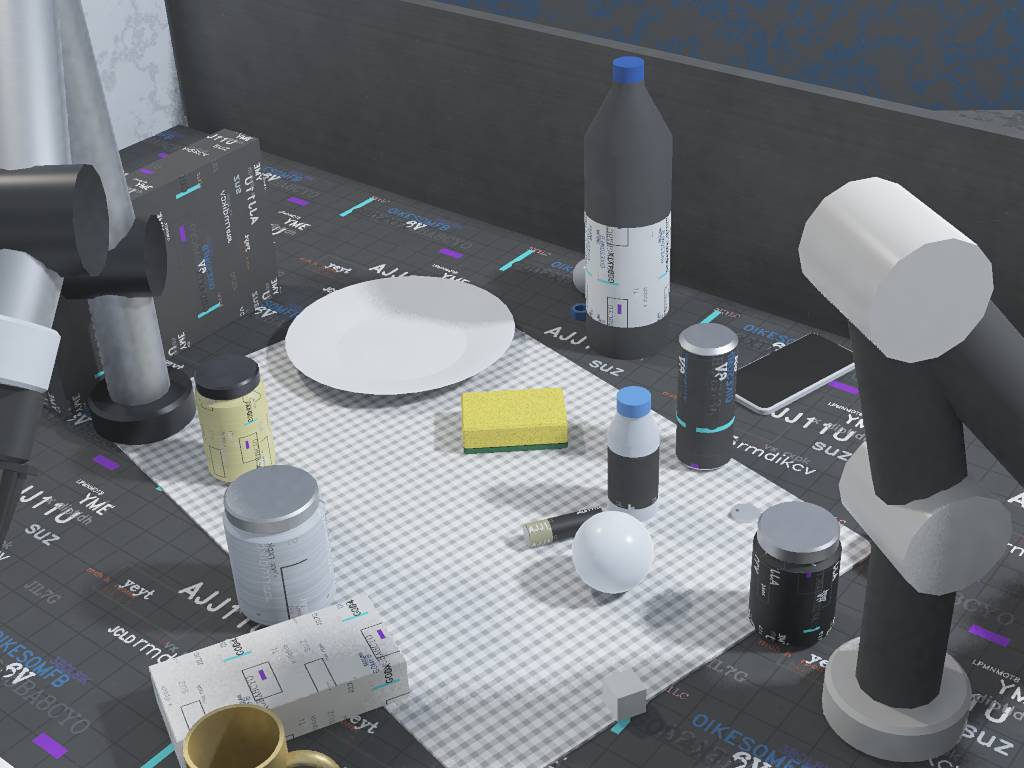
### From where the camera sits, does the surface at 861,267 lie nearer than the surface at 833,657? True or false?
True.

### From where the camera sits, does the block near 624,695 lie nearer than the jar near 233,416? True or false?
True.

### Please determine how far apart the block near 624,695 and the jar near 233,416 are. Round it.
0.5 m.

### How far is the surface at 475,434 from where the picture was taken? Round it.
1.4 m.

